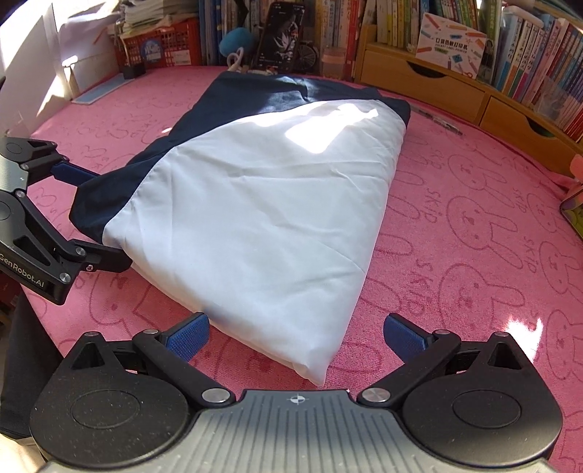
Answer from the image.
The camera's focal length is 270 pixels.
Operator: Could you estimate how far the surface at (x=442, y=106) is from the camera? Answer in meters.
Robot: ~0.40 meters.
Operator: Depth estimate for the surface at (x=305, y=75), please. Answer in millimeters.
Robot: ~471 millimeters.
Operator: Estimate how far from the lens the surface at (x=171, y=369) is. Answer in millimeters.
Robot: ~64 millimeters.
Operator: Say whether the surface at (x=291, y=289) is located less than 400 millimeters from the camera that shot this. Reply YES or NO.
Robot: YES.
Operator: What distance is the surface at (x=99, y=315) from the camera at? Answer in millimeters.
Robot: ~176 millimeters.
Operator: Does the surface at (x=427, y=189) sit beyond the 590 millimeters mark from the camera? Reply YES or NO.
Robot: NO.
